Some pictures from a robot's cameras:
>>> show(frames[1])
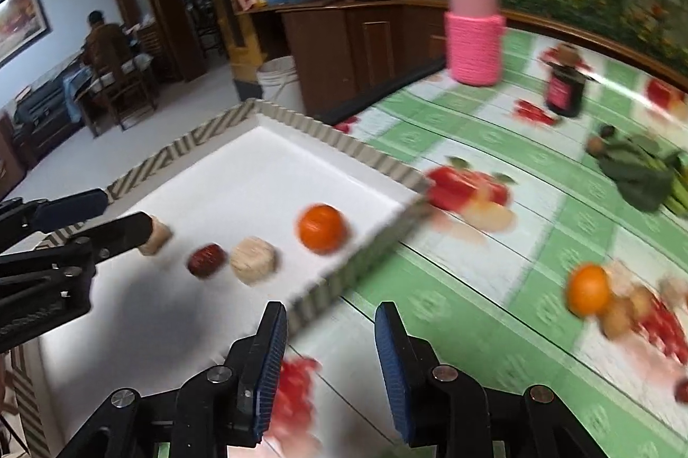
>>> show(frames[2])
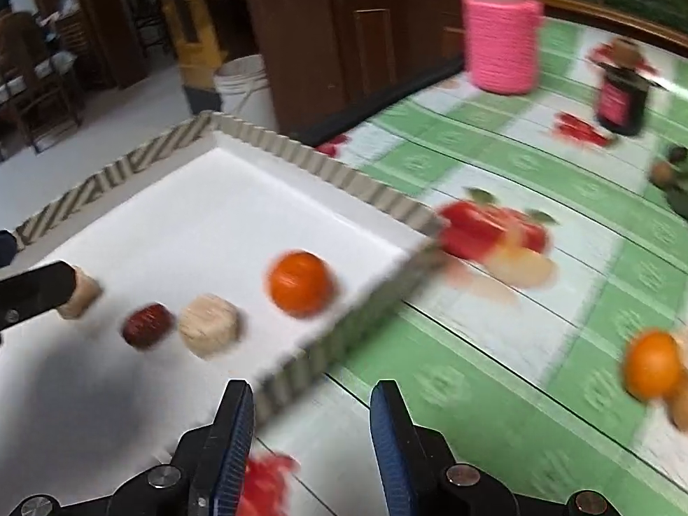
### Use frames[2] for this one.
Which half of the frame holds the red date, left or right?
Left

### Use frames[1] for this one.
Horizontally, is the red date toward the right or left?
Left

